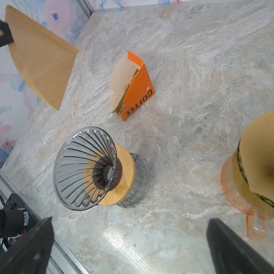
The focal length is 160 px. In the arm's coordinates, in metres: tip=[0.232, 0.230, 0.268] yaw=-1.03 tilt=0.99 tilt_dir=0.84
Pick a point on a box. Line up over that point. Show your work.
Box: at (135, 91)
Spot straight below the gripper: (185, 221)
Gap right in the picture: about -0.064 m
Gap up in the picture: about 0.249 m
Picture right, in the arm's axes = (cos(yaw), sin(yaw)) = (cos(-1.03), sin(-1.03)) = (0.515, -0.857)
Picture up, in the arm's axes = (-sin(yaw), cos(yaw)) = (0.857, 0.515)
Move = gap right * picture right + gap up * picture up = -0.064 * (0.515, -0.857) + 0.249 * (0.857, 0.515) = (0.180, 0.183) m
Goal = tip + move = (0.232, 0.230) + (0.180, 0.183) = (0.412, 0.413) m
Length of the move = sqrt(0.180^2 + 0.183^2) = 0.257 m
Already lined up (within 0.02 m)? 0.257 >= 0.02, so no
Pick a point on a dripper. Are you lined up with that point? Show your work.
Dripper: at (86, 167)
Spot straight below the gripper: (185, 221)
Gap right in the picture: about -0.138 m
Gap up in the picture: about 0.081 m
Picture right, in the arm's axes = (cos(yaw), sin(yaw)) = (cos(-1.03), sin(-1.03)) = (0.515, -0.857)
Picture up, in the arm's axes = (-sin(yaw), cos(yaw)) = (0.857, 0.515)
Move = gap right * picture right + gap up * picture up = -0.138 * (0.515, -0.857) + 0.081 * (0.857, 0.515) = (-0.002, 0.160) m
Goal = tip + move = (0.232, 0.230) + (-0.002, 0.160) = (0.230, 0.390) m
Length of the move = sqrt((-0.002)^2 + 0.160^2) = 0.160 m
Lined up (within 0.02 m)? 0.160 >= 0.02, so no
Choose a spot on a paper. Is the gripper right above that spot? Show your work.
Paper: at (41, 60)
Spot straight below the gripper: (185, 221)
Gap right in the picture: about -0.140 m
Gap up in the picture: about 0.196 m
Picture right, in the arm's axes = (cos(yaw), sin(yaw)) = (cos(-1.03), sin(-1.03)) = (0.515, -0.857)
Picture up, in the arm's axes = (-sin(yaw), cos(yaw)) = (0.857, 0.515)
Move = gap right * picture right + gap up * picture up = -0.140 * (0.515, -0.857) + 0.196 * (0.857, 0.515) = (0.096, 0.221) m
Goal = tip + move = (0.232, 0.230) + (0.096, 0.221) = (0.328, 0.451) m
Length of the move = sqrt(0.096^2 + 0.221^2) = 0.241 m
Lined up (within 0.02 m)? 0.241 >= 0.02, so no
